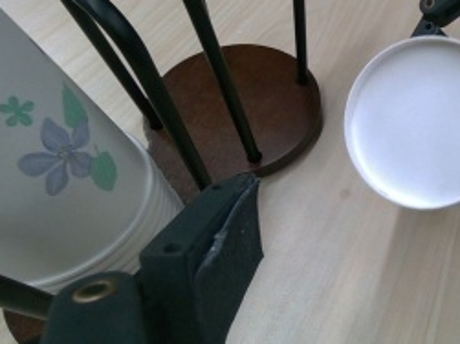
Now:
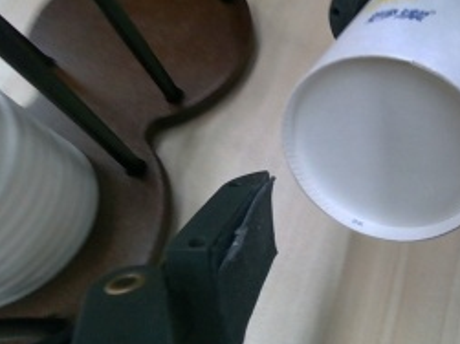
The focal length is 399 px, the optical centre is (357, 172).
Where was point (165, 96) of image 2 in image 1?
[247, 156]
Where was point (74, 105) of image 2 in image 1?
[195, 160]
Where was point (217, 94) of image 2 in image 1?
[288, 157]
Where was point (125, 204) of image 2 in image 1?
hidden
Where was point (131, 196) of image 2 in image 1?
hidden
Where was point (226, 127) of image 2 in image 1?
[292, 185]
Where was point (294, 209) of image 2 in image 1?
[344, 260]
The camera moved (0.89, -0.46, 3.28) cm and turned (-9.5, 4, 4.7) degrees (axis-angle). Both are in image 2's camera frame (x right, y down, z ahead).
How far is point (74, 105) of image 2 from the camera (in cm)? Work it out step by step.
Match in image 1: (195, 160)
Lens distortion: small
Without the rotation = (195, 160) rotated by (9.5, -4, -4.7) degrees = (155, 107)
Parallax in x = 155 - 74 = 81 px
Pixels from centre = 155 - 357 = -202 px
Depth = (focal length · move right - pixels from centre · move ahead) / parallax = (399 · 0.89 - (-202) · 3.28) / 81 = (355.11 - (-662.56)) / 81 = 1017.67 / 81 = 12.6 cm
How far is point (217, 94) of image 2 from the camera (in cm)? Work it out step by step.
Match in image 1: (288, 157)
Lens distortion: small
Without the rotation = (288, 157) rotated by (9.5, -4, -4.7) degrees = (253, 96)
Parallax in x = 253 - 217 = 36 px
Pixels from centre = 253 - 357 = -104 px
Depth = (focal length · move right - pixels from centre · move ahead) / parallax = (399 · 0.89 - (-104) · 3.28) / 36 = (355.11 - (-341.12)) / 36 = 696.23 / 36 = 19.3 cm
